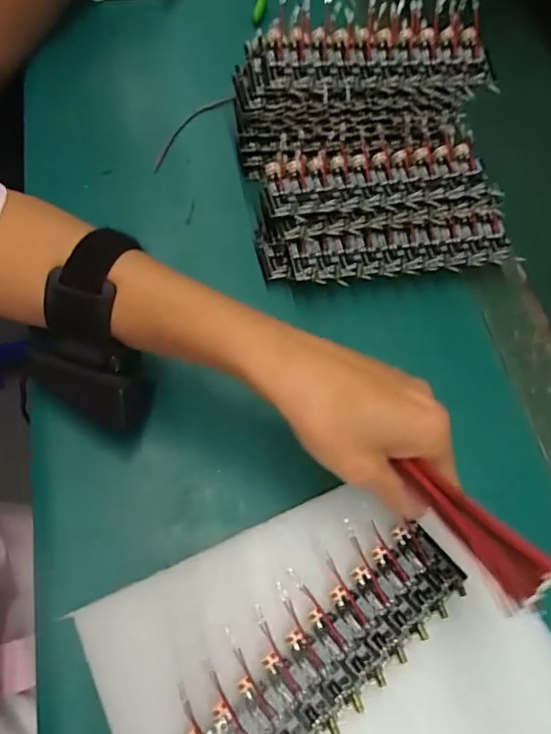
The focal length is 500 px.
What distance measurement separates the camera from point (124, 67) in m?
0.53

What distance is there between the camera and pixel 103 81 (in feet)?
1.73

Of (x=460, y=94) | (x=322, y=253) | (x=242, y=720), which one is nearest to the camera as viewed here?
(x=242, y=720)

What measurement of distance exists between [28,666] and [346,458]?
24.5 centimetres

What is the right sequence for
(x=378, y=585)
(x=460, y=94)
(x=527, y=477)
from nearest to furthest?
(x=378, y=585)
(x=527, y=477)
(x=460, y=94)

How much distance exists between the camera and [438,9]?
0.40m

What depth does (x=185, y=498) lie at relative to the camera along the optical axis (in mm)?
278

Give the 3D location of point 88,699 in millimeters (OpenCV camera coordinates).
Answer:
(-89, 160, 219)

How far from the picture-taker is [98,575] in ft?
0.82

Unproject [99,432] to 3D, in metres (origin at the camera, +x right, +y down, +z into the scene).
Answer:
(-0.103, 0.039, 0.280)

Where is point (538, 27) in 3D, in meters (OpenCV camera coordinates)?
(0.316, -0.409, 0.686)

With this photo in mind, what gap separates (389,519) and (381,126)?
292 millimetres

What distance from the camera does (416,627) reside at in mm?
249

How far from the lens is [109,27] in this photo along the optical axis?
1.644 ft

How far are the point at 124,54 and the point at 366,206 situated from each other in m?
0.34

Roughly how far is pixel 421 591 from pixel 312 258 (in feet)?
0.71

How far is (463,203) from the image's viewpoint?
378mm

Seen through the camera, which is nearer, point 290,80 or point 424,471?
point 424,471

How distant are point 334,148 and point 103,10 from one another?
0.28 meters

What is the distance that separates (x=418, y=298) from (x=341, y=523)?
0.17 metres

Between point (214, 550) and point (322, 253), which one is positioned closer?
point (214, 550)

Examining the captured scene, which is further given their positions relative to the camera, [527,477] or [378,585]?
[527,477]

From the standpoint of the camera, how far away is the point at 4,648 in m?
0.28
